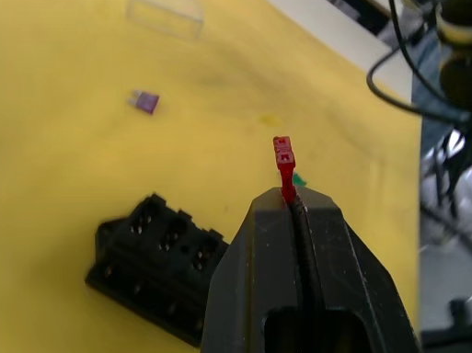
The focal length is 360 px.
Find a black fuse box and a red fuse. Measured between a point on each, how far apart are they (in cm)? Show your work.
Black fuse box: pixel (156, 262), depth ≈ 16.2 cm
Red fuse: pixel (283, 153), depth ≈ 9.7 cm
Gap across the image ≈ 7.0 cm
Depth gap = 16.2 - 9.7 = 6.5 cm
Distance = √(gap across the image² + depth gap²) = √(7.0² + 6.5²) = 9.6 cm
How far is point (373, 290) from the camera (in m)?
0.06
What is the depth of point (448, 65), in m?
0.34
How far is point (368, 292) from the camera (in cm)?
6.1
